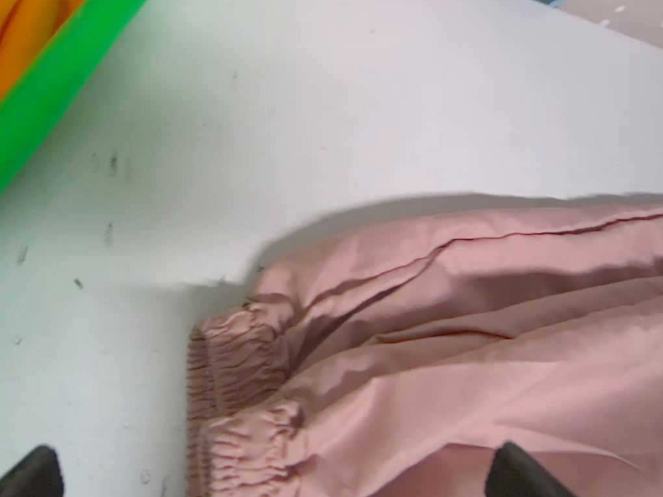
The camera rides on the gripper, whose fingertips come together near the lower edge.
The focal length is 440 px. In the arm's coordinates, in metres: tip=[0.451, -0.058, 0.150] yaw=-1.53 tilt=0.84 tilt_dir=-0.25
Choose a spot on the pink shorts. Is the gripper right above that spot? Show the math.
Pink shorts: pixel (563, 375)
Spot straight below the gripper: (183, 418)
Error right in the picture ≈ 0.200 m
Error up in the picture ≈ 0.017 m
Picture right, in the arm's axes = (cos(yaw), sin(yaw)) = (cos(-1.53), sin(-1.53)) = (0.041, -0.999)
Picture up, in the arm's axes = (-sin(yaw), cos(yaw)) = (0.999, 0.041)
Move = error right × picture right + error up × picture up = 0.200 × (0.041, -0.999) + 0.017 × (0.999, 0.041) = (0.025, -0.199) m
Target = tip + move = (0.451, -0.058) + (0.025, -0.199) = (0.476, -0.257) m
Distance to move = √(0.025² + (-0.199)²) = 0.201 m
Lined up (within 0.02 m)? 0.201 ≥ 0.02, so no
